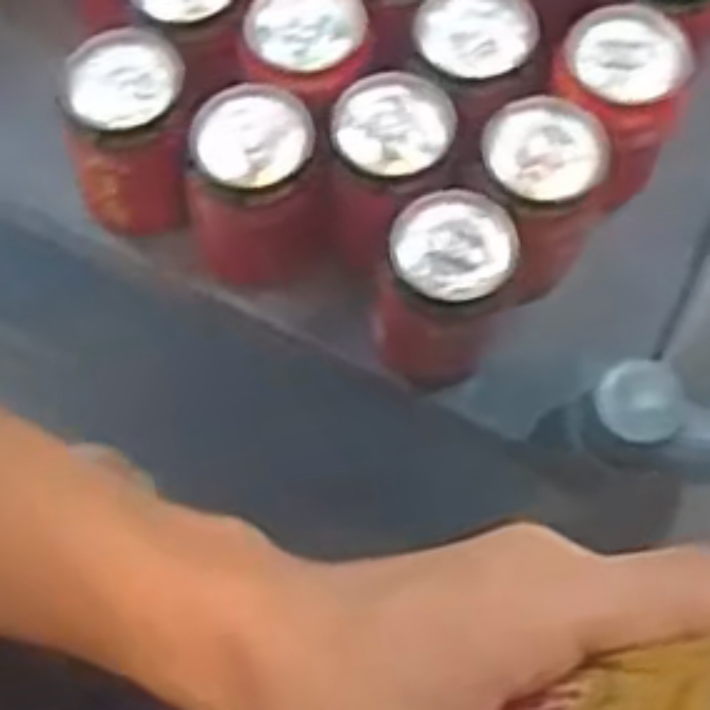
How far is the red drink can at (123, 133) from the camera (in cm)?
76.4
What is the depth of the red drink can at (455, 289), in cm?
74.0
